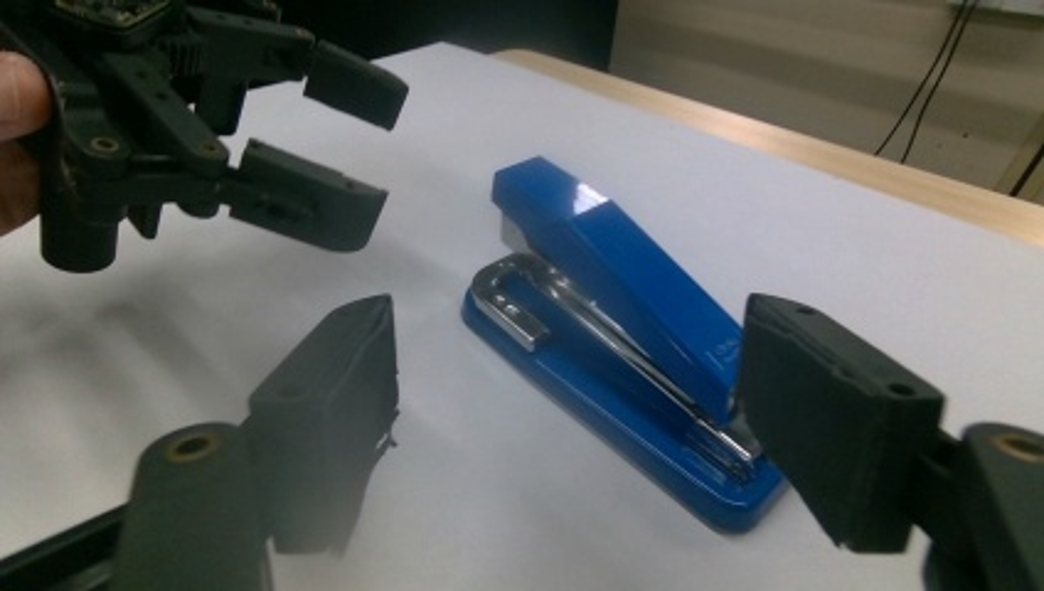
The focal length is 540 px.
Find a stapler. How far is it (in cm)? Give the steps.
Position in the image: (584, 306)
Edge pixels: (505, 233), (763, 454)
Apparent size = sqrt((763 - 505)^2 + (454 - 233)^2) = 340 px
True size: about 11.7 cm
Depth = focal length * true size / apparent size = 540 * 11.7 / 340 = 18.6 cm
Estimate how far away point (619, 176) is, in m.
0.32
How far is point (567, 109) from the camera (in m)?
0.40
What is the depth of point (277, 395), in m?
0.07
